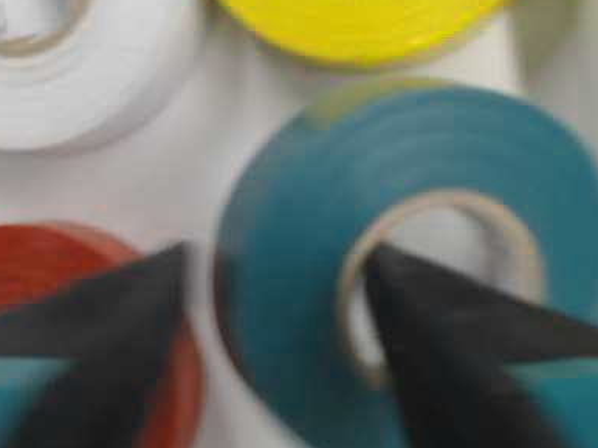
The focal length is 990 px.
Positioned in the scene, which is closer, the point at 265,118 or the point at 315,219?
the point at 315,219

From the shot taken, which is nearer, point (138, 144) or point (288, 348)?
point (288, 348)

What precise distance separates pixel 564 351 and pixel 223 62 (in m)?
0.129

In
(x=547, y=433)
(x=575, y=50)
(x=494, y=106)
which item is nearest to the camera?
(x=547, y=433)

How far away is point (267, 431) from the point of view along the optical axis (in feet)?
0.728

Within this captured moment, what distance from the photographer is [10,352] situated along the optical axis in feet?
0.376

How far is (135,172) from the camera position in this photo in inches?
8.89

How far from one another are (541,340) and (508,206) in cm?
4.4

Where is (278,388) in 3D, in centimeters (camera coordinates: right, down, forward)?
(-0.3, 2.6, 15.9)

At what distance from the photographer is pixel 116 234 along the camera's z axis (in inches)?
8.94

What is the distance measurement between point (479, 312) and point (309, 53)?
3.30 inches

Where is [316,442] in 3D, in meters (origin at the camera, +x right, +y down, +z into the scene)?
(0.003, 0.035, 0.160)

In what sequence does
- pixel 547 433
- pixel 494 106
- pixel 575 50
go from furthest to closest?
pixel 575 50
pixel 494 106
pixel 547 433

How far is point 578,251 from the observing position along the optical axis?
15.8 cm

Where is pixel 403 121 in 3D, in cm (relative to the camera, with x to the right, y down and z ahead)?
(1.6, -1.6, 15.5)

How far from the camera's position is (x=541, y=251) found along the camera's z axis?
15.7 cm

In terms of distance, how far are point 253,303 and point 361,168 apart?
1.08 inches

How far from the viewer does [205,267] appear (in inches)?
8.78

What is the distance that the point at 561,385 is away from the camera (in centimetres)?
10.4

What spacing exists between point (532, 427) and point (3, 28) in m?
0.166

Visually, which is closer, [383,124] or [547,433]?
[547,433]

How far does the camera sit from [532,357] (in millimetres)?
112

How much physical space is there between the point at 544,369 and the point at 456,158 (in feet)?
0.175
